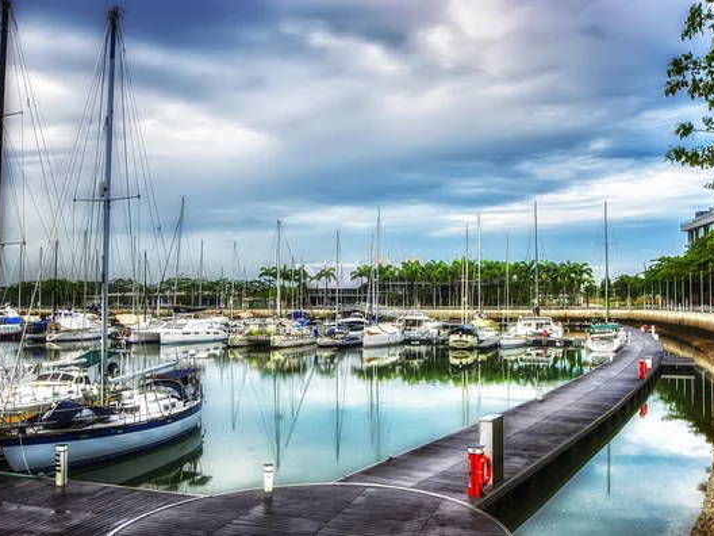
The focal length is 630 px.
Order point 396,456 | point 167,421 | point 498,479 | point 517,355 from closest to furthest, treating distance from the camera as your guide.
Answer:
point 498,479 < point 396,456 < point 167,421 < point 517,355

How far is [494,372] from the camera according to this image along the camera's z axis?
46.7 metres

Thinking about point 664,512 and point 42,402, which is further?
point 42,402

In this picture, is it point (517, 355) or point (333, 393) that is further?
point (517, 355)

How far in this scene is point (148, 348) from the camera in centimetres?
6401

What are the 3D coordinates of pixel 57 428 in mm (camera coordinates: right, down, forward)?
(-8757, 4688, 18705)

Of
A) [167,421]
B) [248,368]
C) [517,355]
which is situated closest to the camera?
[167,421]

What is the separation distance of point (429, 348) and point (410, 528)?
54.9 metres

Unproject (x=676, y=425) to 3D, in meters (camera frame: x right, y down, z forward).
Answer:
(13.61, 6.70, 26.69)

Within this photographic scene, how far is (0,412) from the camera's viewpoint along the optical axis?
2141 centimetres

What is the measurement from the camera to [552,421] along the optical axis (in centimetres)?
2176

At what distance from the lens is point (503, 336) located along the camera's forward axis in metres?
65.1

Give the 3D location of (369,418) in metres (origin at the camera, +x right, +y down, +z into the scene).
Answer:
(0.62, 7.14, 29.99)

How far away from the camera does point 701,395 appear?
110 feet

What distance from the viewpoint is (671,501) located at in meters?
16.8

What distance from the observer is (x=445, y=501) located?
1251 centimetres

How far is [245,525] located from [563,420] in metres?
14.2

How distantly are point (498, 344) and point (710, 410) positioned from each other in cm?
3471

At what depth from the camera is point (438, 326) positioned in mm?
77881

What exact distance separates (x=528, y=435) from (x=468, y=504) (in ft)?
25.5

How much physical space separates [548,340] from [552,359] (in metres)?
9.99

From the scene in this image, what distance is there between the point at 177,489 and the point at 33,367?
16258mm

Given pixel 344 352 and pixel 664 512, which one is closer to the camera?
pixel 664 512
